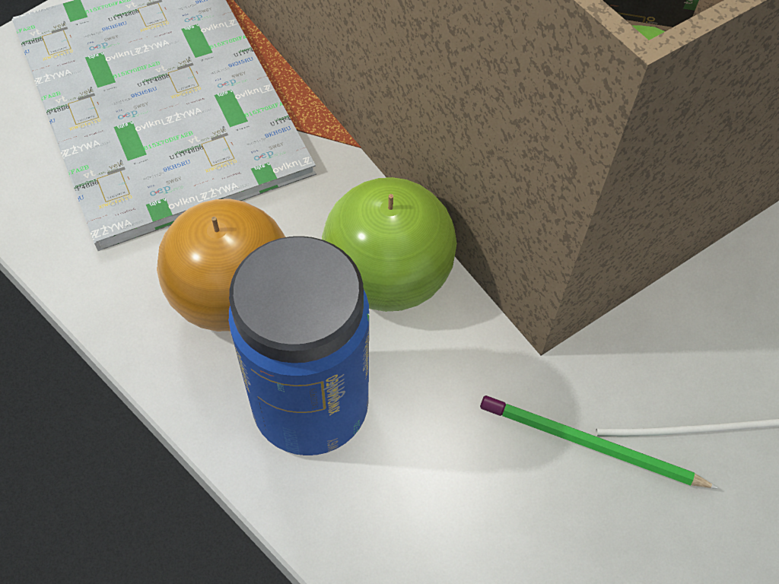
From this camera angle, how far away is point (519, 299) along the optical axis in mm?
486

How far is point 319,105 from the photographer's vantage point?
1.931 ft

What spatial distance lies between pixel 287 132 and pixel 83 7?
182 millimetres

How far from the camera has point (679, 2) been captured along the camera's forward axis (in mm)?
612

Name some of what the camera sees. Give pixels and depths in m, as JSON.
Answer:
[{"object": "book", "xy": [157, 109], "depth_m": 0.572}]

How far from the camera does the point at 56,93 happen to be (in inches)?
22.74

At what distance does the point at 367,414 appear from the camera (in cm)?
47.8

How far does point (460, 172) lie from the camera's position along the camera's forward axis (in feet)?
1.54

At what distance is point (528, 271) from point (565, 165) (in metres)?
0.09

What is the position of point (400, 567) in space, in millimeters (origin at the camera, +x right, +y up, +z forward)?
(5, -134, 437)

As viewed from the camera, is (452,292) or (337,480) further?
(452,292)

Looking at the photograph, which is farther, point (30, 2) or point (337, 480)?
point (30, 2)

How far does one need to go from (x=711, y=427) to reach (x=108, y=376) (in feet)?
1.06

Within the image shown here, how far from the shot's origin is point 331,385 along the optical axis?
396 mm

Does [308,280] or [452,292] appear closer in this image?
[308,280]

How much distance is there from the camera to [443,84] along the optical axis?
0.44m

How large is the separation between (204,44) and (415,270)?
0.25m

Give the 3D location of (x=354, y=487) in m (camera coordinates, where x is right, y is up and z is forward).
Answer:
(-0.018, -0.099, 0.458)
